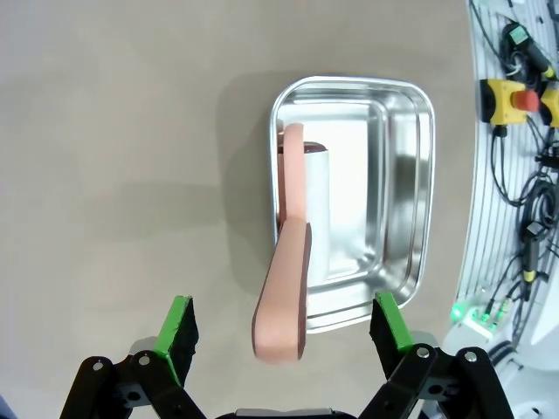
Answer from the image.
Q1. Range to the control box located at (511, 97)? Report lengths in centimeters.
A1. About 40.6 cm.

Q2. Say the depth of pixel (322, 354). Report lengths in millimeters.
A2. About 319 mm.

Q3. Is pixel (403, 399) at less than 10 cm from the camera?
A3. Yes.

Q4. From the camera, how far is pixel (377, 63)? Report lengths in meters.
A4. About 0.247 m.

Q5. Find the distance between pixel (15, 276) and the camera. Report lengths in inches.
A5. About 8.2 in.

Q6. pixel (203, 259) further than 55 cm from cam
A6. No.

